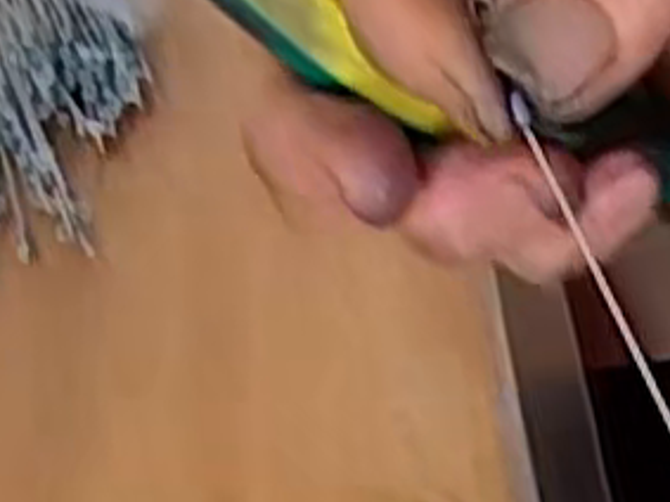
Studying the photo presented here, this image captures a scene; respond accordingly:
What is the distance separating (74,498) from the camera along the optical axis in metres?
0.283

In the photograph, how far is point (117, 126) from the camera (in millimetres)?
340

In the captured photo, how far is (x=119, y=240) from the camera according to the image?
325 millimetres

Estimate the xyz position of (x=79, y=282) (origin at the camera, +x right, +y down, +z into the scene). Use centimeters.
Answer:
(-5.0, 0.6, 31.5)

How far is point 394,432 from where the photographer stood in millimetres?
281

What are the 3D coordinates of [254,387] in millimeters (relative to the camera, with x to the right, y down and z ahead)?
(-15, 25, 291)

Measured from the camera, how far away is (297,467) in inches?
11.04

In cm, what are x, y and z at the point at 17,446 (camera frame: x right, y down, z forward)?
(-5.7, 3.5, 29.0)

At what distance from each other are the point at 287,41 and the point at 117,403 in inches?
4.17

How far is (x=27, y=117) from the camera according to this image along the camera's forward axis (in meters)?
0.340

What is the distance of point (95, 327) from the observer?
1.002 ft

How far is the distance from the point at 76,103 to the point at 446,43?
16.9 centimetres

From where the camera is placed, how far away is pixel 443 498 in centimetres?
27.2

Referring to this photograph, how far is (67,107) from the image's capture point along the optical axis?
34.4 centimetres
